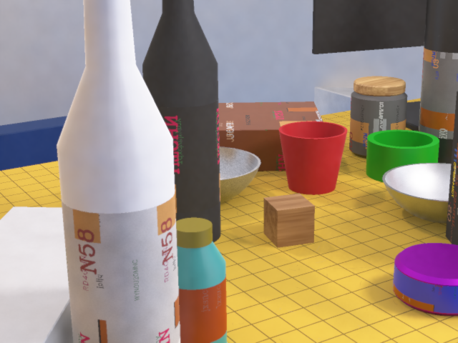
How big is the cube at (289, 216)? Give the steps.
True size ≈ 5.7 cm
Edge pixels: (289, 194), (289, 246)
Apparent size = 246 - 194 = 52 px
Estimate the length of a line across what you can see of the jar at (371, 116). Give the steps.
True size ≈ 7.6 cm
Edge pixels: (350, 116), (406, 118)
Apparent size = √((406 - 350)² + (118 - 116)²) = 56 px
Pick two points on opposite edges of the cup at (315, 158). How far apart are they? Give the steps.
True size ≈ 7.0 cm
Edge pixels: (283, 158), (340, 158)
Apparent size = 340 - 283 = 57 px
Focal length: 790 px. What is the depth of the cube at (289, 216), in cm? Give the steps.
Depth = focal length × true size / apparent size = 790 × 5.7 / 52 = 86.6 cm
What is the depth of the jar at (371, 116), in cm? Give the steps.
Depth = focal length × true size / apparent size = 790 × 7.6 / 56 = 107.2 cm
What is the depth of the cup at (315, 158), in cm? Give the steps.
Depth = focal length × true size / apparent size = 790 × 7.0 / 57 = 97.0 cm
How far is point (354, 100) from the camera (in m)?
1.094
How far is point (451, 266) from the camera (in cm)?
68.4
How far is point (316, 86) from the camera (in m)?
3.119
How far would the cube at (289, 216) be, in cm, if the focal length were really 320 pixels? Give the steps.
Depth = focal length × true size / apparent size = 320 × 5.7 / 52 = 35.1 cm
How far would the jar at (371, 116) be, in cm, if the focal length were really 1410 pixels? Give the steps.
Depth = focal length × true size / apparent size = 1410 × 7.6 / 56 = 191.4 cm
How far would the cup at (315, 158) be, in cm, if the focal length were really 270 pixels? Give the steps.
Depth = focal length × true size / apparent size = 270 × 7.0 / 57 = 33.2 cm
